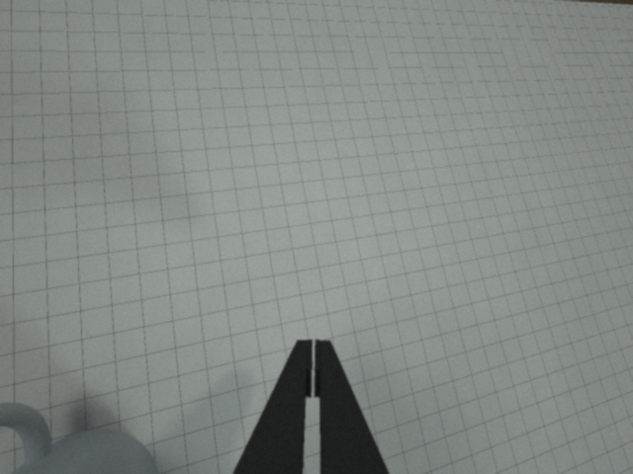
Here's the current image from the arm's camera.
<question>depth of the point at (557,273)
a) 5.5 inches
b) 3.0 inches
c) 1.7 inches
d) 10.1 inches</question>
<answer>d</answer>
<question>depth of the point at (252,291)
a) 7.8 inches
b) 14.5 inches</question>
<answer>a</answer>
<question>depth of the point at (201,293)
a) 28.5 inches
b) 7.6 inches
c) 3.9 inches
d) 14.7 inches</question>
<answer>b</answer>
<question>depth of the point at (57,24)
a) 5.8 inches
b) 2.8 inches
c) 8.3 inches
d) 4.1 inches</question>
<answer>c</answer>
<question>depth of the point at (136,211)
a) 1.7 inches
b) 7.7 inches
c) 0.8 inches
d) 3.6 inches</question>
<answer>b</answer>
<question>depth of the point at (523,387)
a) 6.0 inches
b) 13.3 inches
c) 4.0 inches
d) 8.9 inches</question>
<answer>d</answer>
